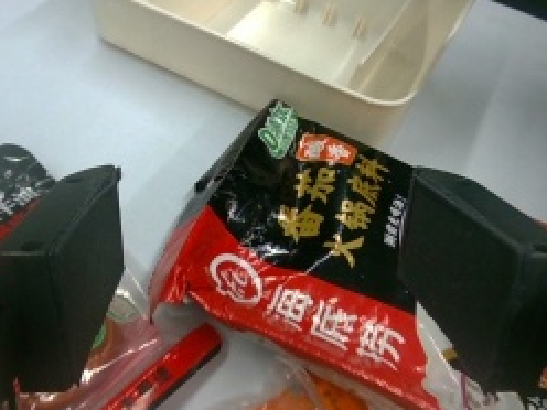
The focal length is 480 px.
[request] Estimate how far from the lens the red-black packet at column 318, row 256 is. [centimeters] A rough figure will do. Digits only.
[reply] 22
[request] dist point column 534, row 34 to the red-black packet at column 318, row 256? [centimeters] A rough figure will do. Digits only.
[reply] 34
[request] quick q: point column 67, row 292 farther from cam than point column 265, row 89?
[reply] no
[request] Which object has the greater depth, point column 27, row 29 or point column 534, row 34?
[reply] point column 534, row 34
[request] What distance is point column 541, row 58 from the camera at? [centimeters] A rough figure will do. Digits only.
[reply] 41
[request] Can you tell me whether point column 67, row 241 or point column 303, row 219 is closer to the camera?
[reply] point column 67, row 241
